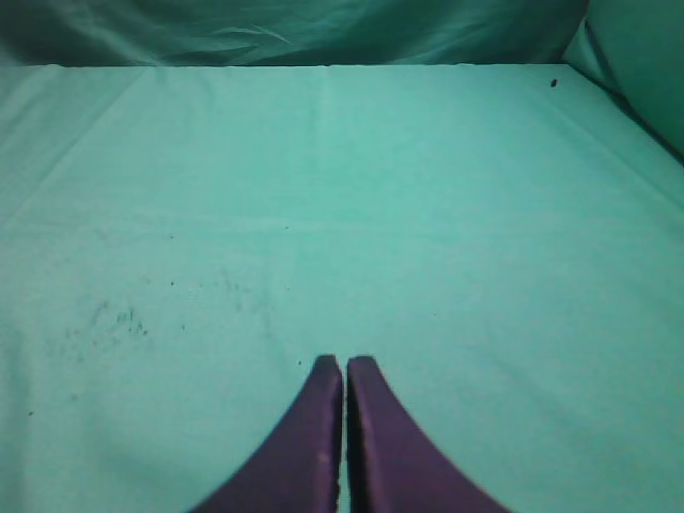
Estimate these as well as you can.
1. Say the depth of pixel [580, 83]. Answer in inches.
23 inches from the camera.
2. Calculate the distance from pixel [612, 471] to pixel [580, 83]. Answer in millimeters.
Straight line: 470 millimeters.
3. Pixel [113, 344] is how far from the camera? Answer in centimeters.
The depth is 31 centimeters.
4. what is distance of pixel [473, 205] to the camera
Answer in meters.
About 0.41 meters.
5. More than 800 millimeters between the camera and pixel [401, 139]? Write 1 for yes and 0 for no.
0
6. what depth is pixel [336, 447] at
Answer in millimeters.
About 80 millimeters.
